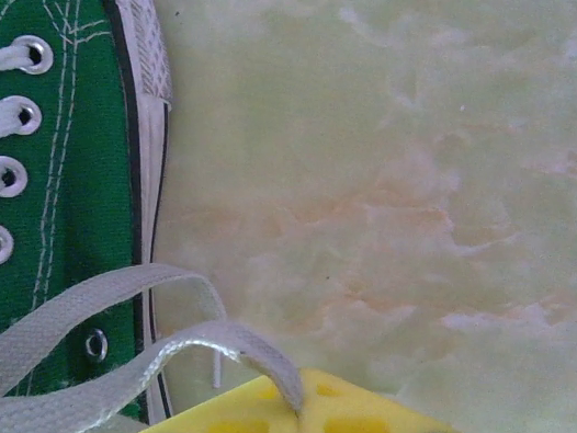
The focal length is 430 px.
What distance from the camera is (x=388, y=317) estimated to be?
0.140 metres

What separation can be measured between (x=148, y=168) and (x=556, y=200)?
0.133 m

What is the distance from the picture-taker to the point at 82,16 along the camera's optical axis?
0.360 ft

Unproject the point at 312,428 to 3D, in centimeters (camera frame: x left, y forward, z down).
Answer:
(-0.4, 6.6, 3.3)

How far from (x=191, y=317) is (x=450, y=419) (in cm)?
9.1

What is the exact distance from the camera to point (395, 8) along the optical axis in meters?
0.149

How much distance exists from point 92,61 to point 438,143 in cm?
10.8

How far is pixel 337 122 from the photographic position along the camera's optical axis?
0.478ft

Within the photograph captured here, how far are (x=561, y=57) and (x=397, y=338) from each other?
0.112 m

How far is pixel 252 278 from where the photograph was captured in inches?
5.55

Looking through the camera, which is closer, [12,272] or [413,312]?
[12,272]

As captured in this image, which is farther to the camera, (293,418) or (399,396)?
(399,396)

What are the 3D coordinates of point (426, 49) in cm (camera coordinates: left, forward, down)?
(-4.8, 14.8, -5.8)

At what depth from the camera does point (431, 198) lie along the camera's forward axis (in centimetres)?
14.4

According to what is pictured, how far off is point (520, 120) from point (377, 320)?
84 millimetres

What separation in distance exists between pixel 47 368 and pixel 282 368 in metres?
0.067

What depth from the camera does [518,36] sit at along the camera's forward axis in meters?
0.149

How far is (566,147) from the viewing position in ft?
0.477

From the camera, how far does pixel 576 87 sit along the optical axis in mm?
147

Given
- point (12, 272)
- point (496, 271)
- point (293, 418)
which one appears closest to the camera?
point (293, 418)

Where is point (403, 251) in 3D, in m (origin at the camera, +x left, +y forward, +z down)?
(-0.038, 0.142, 0.012)

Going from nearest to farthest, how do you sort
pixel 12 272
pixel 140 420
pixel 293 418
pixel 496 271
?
1. pixel 293 418
2. pixel 12 272
3. pixel 140 420
4. pixel 496 271
